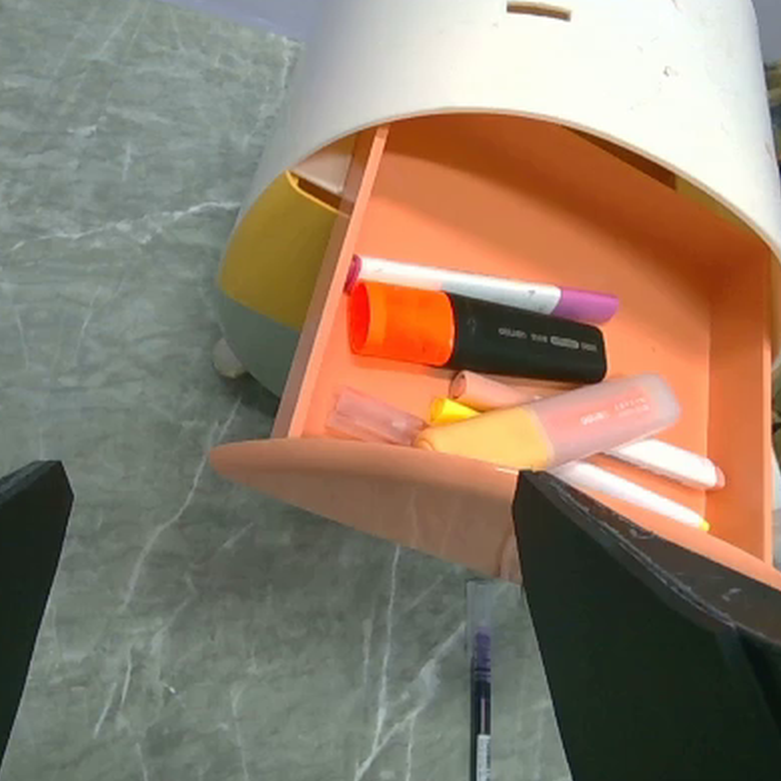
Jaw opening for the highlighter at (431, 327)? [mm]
25 millimeters
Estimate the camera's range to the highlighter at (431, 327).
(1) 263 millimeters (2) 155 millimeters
1
